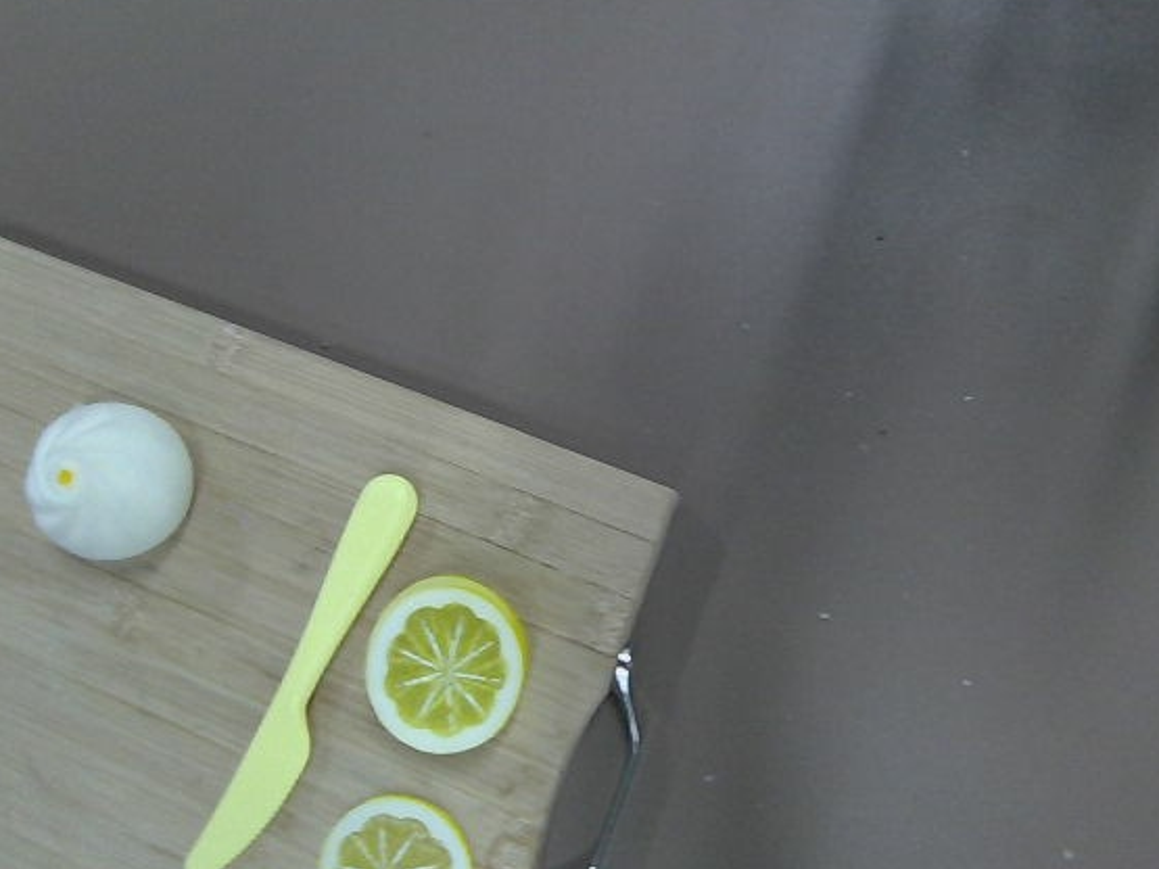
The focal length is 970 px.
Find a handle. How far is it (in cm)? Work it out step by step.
Location: (387, 502)
Edges: (290, 698), (400, 478)
Span in the image = sqrt((400 - 290)^2 + (698 - 478)^2) = 246 px
True span: about 9.2 cm
Depth = focal length * true span / span in the image = 970 * 9.2 / 246 = 36.3 cm
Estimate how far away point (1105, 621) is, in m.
0.345
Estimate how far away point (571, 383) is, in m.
0.375
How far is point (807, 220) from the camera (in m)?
0.366
